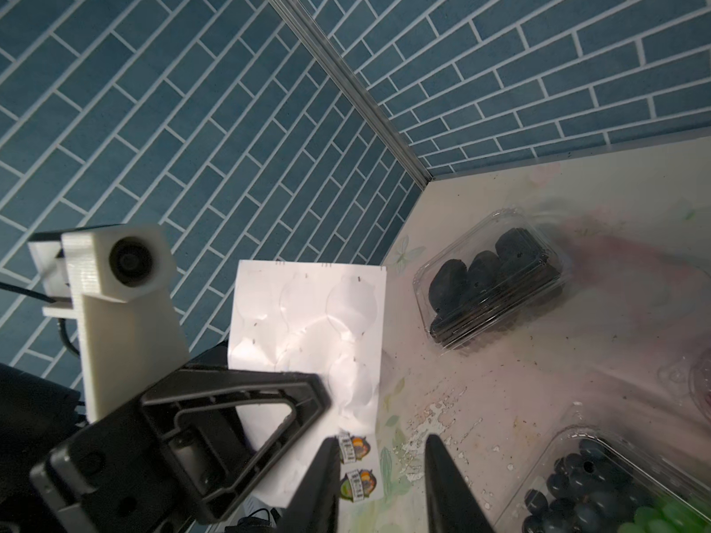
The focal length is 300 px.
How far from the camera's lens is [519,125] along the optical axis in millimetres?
561

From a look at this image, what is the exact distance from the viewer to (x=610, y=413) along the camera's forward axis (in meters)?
0.294

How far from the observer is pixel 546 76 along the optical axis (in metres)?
0.468

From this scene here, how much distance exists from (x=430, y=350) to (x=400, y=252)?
281 millimetres

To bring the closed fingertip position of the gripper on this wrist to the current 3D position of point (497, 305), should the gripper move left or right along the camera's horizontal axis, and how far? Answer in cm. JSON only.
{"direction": "right", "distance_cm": 18.0}

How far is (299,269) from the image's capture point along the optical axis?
12.3cm

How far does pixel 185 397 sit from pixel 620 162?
0.601 m

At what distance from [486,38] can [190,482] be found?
0.616 meters

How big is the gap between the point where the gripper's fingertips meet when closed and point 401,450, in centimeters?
41.3

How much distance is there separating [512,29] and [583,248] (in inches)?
12.67

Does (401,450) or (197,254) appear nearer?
(401,450)

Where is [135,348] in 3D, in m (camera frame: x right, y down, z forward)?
(-0.100, 0.035, 0.142)

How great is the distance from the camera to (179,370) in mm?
145

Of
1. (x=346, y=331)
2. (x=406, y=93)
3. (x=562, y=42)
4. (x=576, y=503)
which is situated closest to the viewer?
(x=346, y=331)

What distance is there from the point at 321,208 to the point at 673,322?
24.75 inches

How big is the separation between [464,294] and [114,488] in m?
0.395

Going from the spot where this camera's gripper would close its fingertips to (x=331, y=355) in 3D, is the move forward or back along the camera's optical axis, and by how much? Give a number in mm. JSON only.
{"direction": "forward", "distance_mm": 25}

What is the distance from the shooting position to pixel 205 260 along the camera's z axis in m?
0.617

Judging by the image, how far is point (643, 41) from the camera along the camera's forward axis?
1.199ft

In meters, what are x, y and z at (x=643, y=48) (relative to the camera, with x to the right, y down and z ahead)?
(0.370, -0.261, 0.370)

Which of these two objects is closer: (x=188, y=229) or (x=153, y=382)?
(x=153, y=382)

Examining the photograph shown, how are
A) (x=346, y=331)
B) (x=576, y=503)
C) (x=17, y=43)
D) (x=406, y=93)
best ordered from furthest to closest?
(x=406, y=93) → (x=17, y=43) → (x=576, y=503) → (x=346, y=331)

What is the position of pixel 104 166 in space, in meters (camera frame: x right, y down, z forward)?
(-0.413, -0.153, 0.527)

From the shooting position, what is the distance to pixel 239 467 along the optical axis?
13.7cm

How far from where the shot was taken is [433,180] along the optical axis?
818 mm

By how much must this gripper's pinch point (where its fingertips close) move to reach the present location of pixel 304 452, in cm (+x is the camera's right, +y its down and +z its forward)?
(-2.9, 2.3, 3.8)

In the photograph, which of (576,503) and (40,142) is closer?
(576,503)
